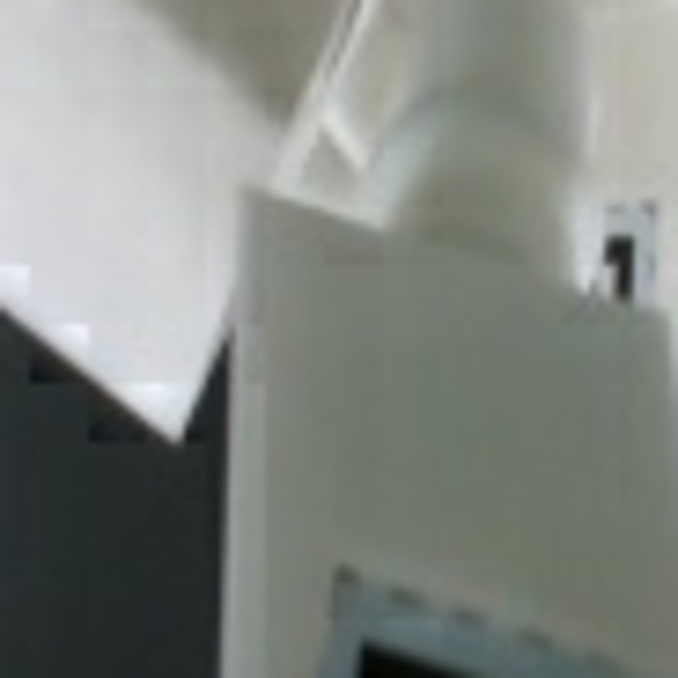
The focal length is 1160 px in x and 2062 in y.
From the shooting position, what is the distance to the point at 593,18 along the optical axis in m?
0.174

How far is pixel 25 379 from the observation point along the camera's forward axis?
11.71 inches

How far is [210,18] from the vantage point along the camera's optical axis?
0.368 feet

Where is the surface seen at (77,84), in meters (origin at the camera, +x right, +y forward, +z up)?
(-0.025, 0.115, 0.014)

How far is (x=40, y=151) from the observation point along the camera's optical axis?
4.73 inches

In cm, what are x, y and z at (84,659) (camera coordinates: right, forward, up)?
(-7.7, 35.4, -5.5)

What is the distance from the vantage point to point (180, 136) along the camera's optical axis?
0.114 meters

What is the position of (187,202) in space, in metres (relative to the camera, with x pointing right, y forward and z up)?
(-0.015, 0.118, 0.008)

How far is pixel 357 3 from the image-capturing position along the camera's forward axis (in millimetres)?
133

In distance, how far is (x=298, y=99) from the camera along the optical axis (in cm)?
11.4

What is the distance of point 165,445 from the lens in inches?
11.69

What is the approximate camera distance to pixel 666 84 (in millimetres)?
168
